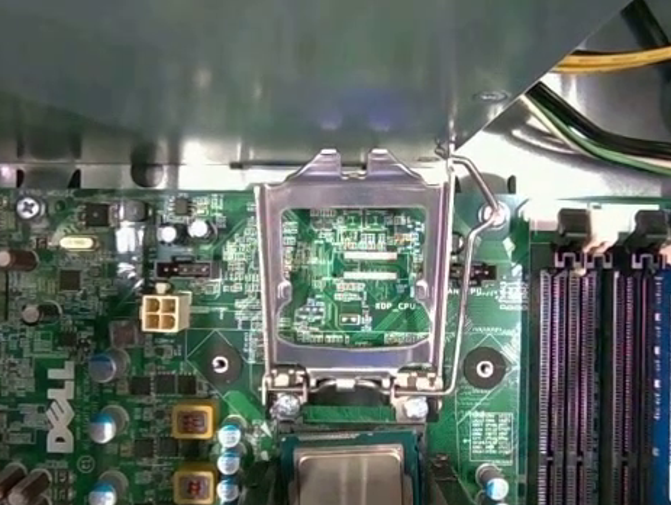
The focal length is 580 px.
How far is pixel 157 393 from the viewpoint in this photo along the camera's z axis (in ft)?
0.533

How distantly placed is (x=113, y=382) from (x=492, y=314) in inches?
4.34

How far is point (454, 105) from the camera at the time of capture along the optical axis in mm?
102

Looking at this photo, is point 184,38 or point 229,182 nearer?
point 184,38

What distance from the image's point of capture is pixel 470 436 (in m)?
0.164

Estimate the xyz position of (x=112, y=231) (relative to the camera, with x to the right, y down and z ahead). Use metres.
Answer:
(-0.064, -0.006, 0.163)

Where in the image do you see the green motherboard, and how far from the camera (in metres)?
(16, 338), 0.162 metres

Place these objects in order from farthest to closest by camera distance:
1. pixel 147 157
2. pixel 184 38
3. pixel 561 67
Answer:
pixel 147 157, pixel 561 67, pixel 184 38

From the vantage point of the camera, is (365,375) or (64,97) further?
(365,375)

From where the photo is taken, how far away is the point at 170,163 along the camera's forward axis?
0.167m

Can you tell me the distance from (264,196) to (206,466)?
3.04 inches

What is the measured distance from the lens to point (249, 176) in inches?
6.67

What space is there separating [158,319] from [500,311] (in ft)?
0.315

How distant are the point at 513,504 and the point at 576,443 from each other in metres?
0.025

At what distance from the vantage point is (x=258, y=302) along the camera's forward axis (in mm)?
164

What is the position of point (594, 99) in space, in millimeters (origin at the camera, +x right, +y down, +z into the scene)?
(79, -46, 175)

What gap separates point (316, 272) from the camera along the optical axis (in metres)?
0.164

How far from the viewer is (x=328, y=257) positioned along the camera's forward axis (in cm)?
16.4
